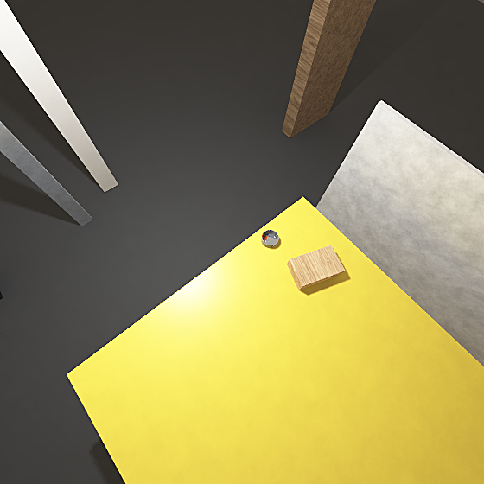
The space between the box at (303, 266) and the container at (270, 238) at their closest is 9.0 cm.
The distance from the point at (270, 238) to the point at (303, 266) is 19.4 cm.
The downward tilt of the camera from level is 66°.
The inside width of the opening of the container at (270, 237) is 6.8 cm.
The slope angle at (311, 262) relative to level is 0°.
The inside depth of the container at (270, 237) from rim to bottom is 2.9 cm.
